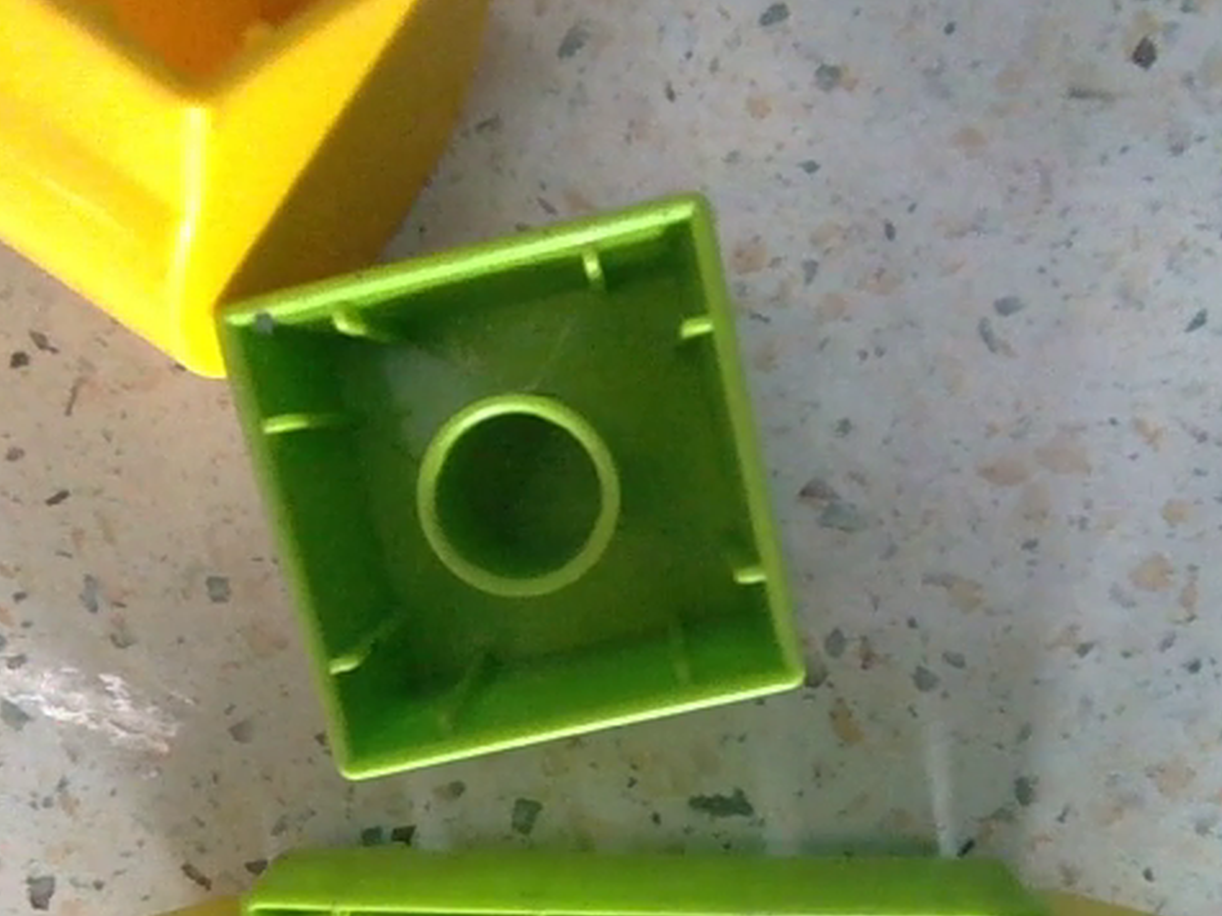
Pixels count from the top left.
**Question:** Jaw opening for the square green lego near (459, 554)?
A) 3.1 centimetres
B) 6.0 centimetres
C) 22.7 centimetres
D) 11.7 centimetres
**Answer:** A

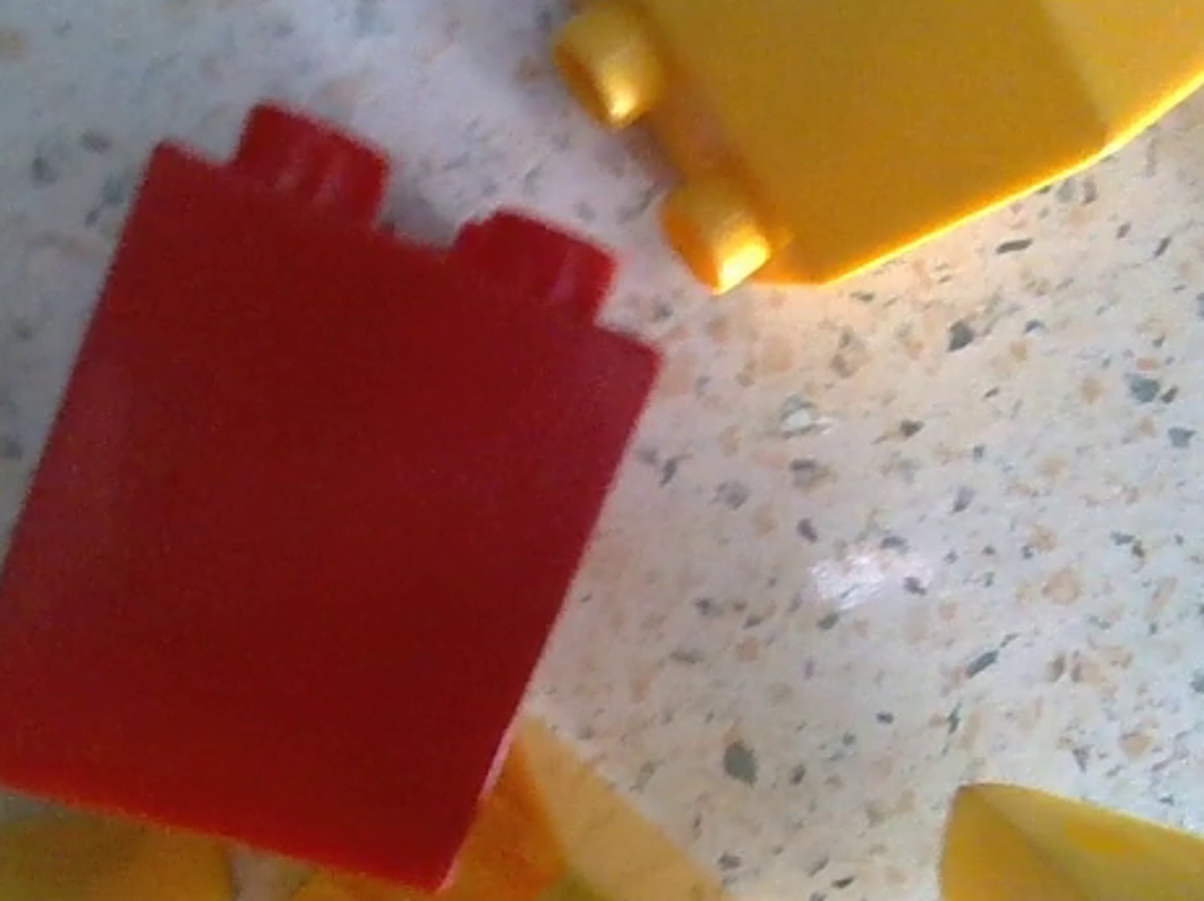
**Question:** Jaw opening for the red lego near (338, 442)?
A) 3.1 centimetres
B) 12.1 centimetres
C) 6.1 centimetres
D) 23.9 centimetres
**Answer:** A

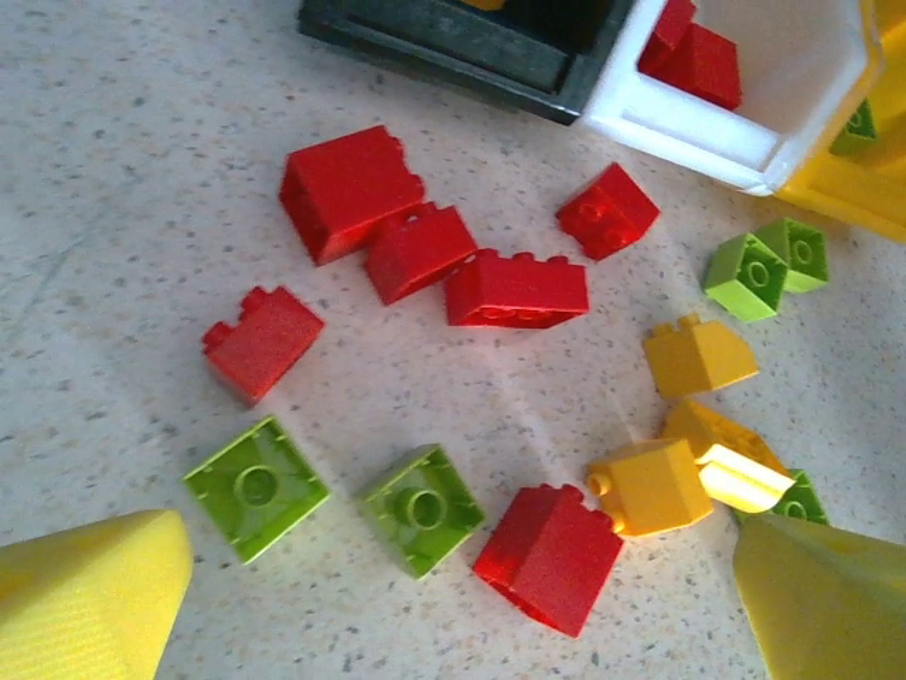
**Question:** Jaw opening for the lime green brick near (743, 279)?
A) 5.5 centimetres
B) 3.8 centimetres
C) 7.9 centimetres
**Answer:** B

